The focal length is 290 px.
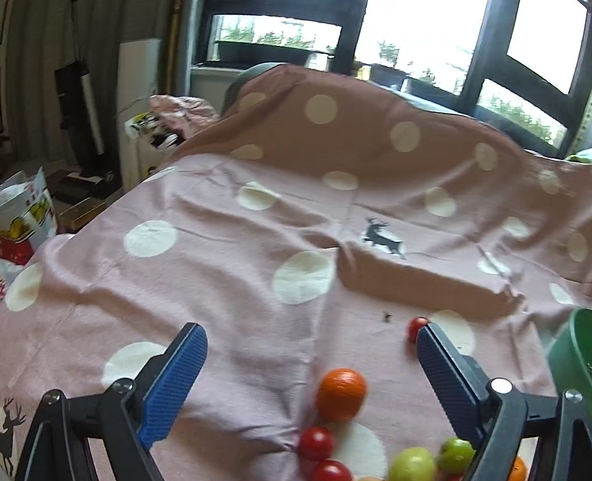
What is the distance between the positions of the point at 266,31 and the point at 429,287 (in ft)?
4.109

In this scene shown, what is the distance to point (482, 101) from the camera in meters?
1.009

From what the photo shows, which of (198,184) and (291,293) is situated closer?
(291,293)

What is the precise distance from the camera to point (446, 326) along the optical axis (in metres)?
0.287

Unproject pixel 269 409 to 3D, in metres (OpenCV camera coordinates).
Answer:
(-0.020, 0.116, 0.171)

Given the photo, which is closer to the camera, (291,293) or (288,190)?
(291,293)

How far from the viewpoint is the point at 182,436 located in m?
0.154

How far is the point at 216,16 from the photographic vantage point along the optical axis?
972mm

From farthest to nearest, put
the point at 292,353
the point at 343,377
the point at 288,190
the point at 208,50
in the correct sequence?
the point at 208,50
the point at 288,190
the point at 292,353
the point at 343,377

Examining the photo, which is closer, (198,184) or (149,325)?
(149,325)

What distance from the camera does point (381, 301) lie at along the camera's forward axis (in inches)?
12.05

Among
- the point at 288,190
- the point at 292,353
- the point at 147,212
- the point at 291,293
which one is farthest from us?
the point at 288,190

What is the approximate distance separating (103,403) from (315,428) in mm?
152

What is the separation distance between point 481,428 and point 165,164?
62.1cm

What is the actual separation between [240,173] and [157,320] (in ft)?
1.014

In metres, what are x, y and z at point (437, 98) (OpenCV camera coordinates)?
(0.623, -0.649, 1.061)

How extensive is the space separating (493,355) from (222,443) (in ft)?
0.971

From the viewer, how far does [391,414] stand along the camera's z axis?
0.199 m

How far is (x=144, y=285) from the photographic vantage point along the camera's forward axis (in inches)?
10.27

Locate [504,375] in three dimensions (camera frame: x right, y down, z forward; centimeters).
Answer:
(22.6, 14.7, 22.5)

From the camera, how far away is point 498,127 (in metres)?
1.062

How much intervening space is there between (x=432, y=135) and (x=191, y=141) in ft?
1.685

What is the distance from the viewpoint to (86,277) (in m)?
0.243
